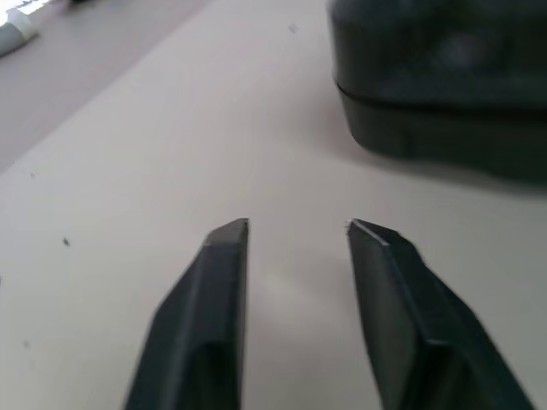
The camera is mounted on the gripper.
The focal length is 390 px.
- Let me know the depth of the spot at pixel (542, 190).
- 0.121 meters
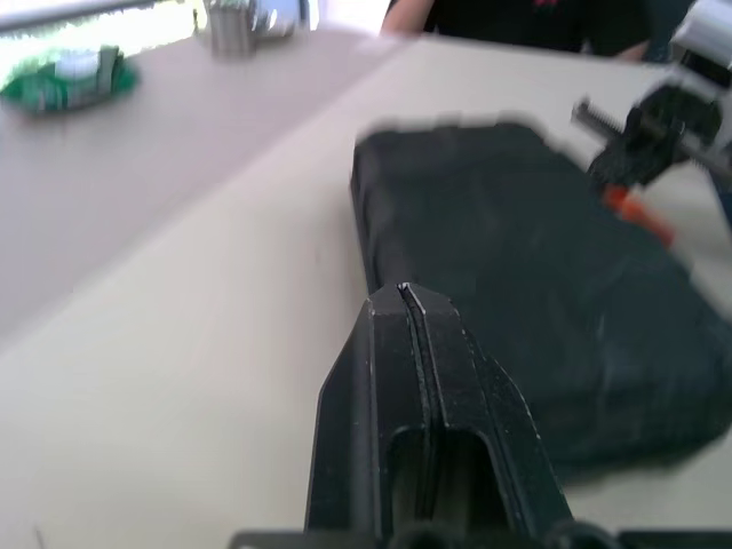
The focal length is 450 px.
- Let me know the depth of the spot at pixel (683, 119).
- 0.258 meters
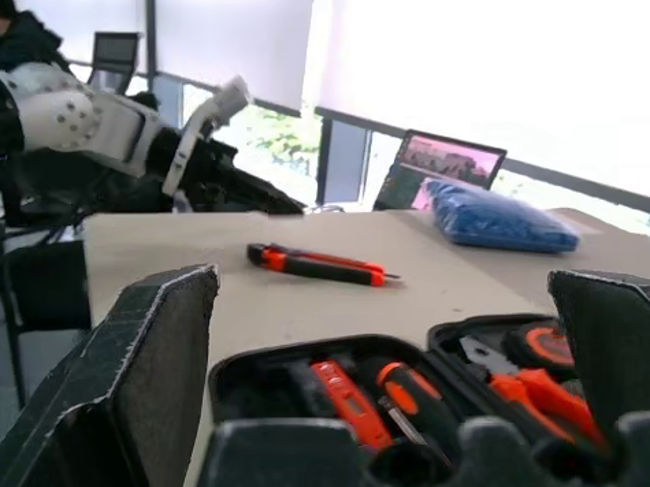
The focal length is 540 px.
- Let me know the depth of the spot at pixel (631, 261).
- 0.699 meters
